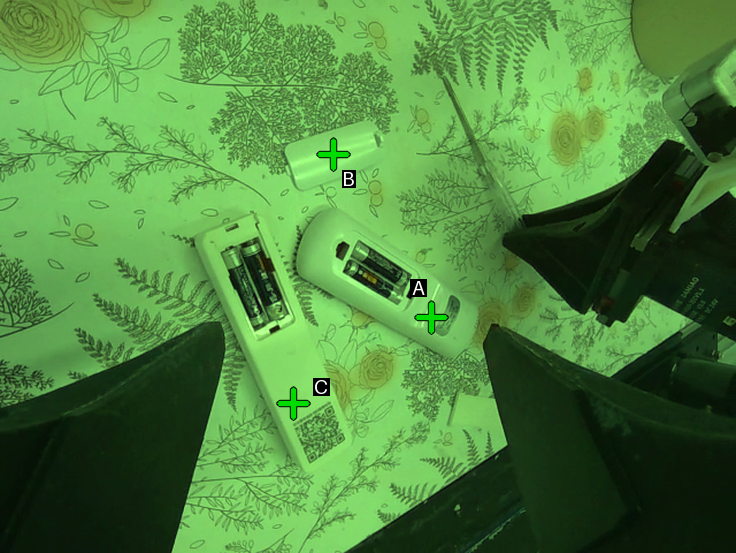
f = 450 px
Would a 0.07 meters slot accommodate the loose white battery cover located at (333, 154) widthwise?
yes
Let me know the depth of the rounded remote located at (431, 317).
0.292 meters
